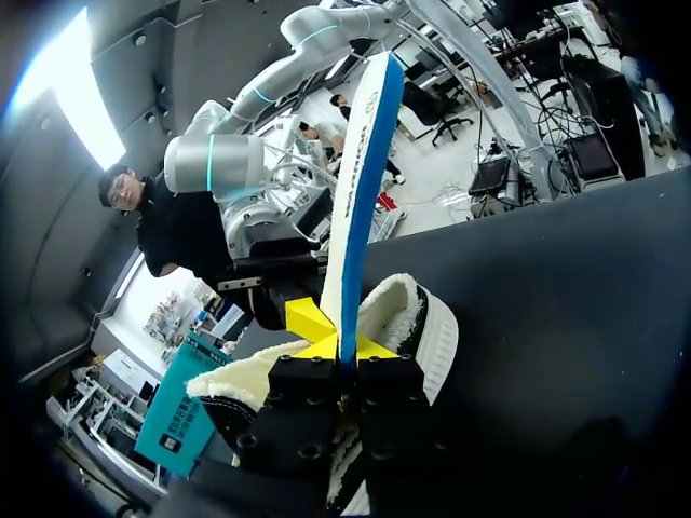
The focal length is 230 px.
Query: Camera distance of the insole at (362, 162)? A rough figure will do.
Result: about 7 cm
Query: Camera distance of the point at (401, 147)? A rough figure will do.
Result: about 410 cm
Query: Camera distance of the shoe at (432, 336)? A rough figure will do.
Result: about 13 cm
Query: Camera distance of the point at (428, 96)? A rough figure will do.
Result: about 223 cm
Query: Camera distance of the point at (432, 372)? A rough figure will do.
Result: about 12 cm
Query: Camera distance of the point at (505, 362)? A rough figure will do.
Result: about 11 cm
